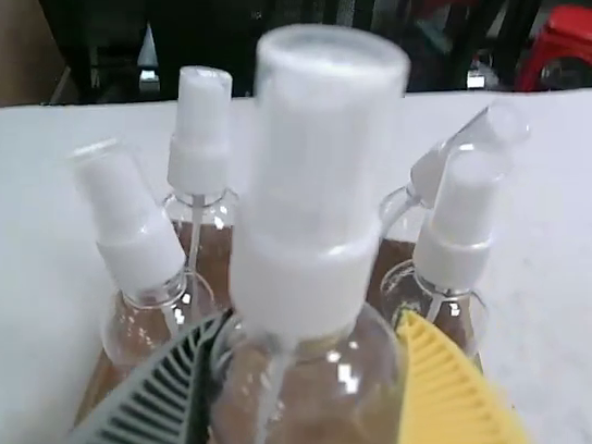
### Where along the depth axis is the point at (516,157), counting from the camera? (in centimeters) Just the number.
34.6

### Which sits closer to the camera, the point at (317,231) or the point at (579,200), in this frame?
point at (317,231)

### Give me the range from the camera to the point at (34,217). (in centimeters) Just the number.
26.0

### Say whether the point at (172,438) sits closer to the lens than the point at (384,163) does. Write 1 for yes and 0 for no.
1

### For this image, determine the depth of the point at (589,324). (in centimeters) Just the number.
26.6

